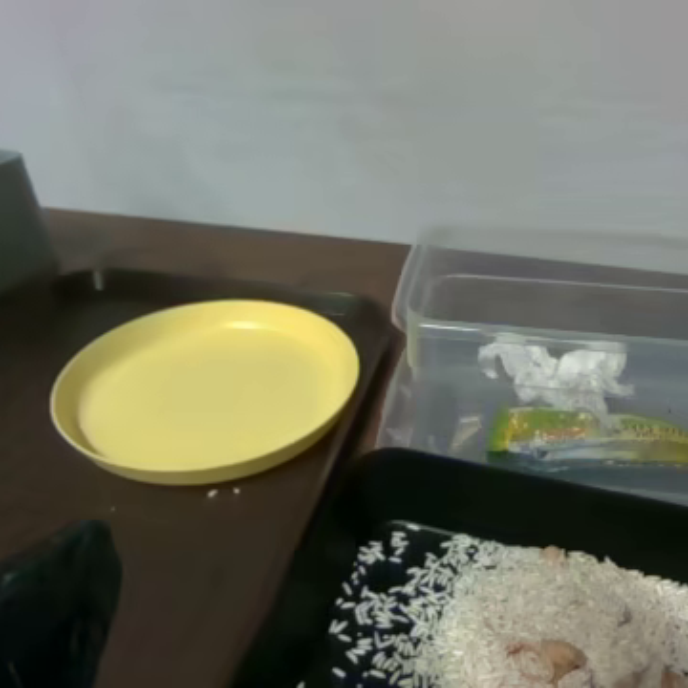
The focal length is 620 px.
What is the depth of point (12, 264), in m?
0.533
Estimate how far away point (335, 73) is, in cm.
55.1
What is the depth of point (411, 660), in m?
0.247
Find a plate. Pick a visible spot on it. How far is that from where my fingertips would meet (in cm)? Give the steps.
Where the fingertips would meet: pixel (409, 569), depth ~ 9.5 cm
Plate: pixel (207, 390), depth ~ 39.9 cm
Forward = object depth - fingertip depth = 39.9 - 9.5 = 30.4 cm
Right of the fingertips ~ -13.1 cm
Down from the fingertips ~ -0.3 cm
Distance = sqrt(forward**2 + right**2 + down**2) = sqrt(30.4**2 + (-13.1)**2 + (-0.3)**2) = 33.1 cm
